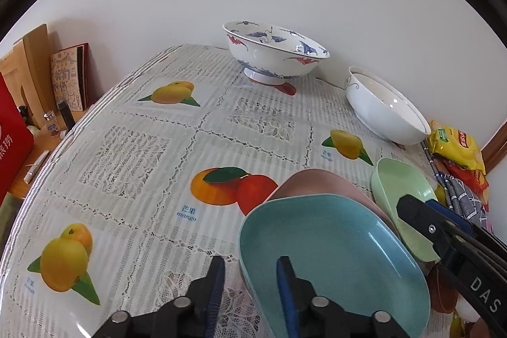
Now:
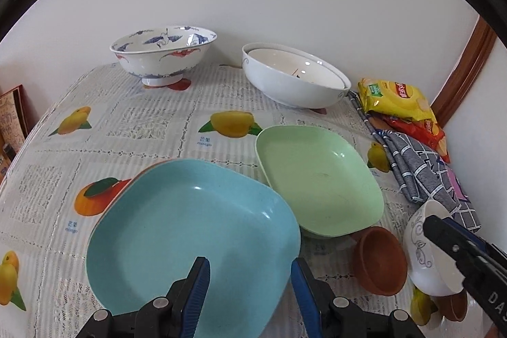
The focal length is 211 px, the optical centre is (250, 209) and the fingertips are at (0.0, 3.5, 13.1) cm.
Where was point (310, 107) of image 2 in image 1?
[396, 141]
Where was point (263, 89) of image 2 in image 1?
[365, 116]
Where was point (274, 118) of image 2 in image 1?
[376, 147]
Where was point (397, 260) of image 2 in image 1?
[453, 290]
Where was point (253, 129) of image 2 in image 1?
[362, 154]
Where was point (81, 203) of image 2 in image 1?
[199, 187]
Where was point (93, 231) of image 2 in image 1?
[241, 227]
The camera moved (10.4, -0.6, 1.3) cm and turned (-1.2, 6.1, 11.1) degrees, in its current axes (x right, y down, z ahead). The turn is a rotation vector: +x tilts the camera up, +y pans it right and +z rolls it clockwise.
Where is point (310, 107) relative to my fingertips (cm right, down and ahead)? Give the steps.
In image 1: (396, 141)
Lens distortion: too large to triangulate
Depth ≈ 29.1 cm
Right of the camera ≈ 9.3 cm
Down from the camera ≈ -15.9 cm
From the fingertips = (right, down, depth) - fingertips = (9.3, -15.9, 29.1) - (0.0, 3.5, 13.1) = (9.3, -19.4, 16.0) cm
Between the fingers? no
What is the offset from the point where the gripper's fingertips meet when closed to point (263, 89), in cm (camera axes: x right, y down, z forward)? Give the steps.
In image 1: (365, 116)
Lens distortion: too large to triangulate
Depth ≈ 28.1 cm
Right of the camera ≈ 1.9 cm
Down from the camera ≈ -18.2 cm
From the fingertips = (right, down, depth) - fingertips = (1.9, -18.2, 28.1) - (0.0, 3.5, 13.1) = (1.9, -21.7, 15.0) cm
Between the fingers? no
